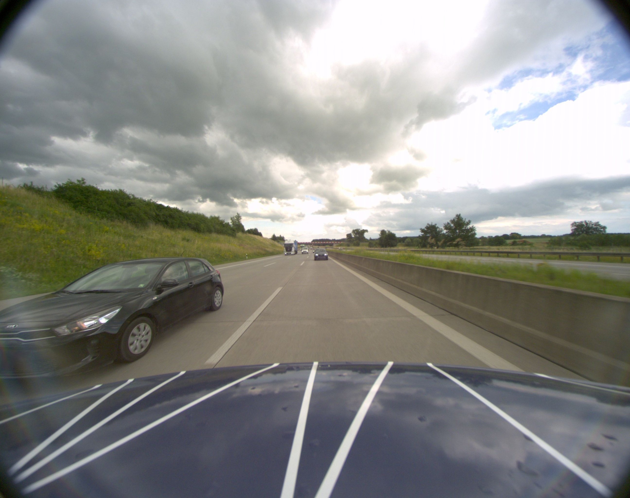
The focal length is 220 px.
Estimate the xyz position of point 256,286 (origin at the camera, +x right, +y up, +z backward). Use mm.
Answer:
(-2733, -1611, -10120)

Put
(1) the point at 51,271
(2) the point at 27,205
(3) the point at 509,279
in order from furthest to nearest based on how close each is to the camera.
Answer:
1. (2) the point at 27,205
2. (1) the point at 51,271
3. (3) the point at 509,279

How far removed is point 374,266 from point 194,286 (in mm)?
9005

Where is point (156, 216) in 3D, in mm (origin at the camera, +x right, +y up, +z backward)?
(-26680, 5839, -36876)

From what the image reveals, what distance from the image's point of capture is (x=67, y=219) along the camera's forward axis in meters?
21.9

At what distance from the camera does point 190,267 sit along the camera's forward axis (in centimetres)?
508

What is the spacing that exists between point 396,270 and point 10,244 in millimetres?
23176

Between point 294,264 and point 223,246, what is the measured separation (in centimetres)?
2796

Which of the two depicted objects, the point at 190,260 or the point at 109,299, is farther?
the point at 190,260

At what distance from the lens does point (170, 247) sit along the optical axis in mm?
29446

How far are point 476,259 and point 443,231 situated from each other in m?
43.5

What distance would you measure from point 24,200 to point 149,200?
18588 mm

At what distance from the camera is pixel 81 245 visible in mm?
18411

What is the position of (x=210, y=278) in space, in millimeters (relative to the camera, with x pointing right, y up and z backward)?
(-2696, -682, -5648)

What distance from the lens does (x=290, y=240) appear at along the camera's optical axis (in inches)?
2374

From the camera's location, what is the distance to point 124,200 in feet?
103

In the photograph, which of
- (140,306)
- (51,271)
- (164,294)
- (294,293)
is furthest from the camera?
(51,271)

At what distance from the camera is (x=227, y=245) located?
153 feet

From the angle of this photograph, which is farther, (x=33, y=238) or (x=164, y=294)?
(x=33, y=238)

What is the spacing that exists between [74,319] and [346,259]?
2084cm

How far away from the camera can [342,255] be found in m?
26.3

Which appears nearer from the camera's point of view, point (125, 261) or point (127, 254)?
point (125, 261)

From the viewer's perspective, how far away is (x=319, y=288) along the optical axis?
30.1 feet
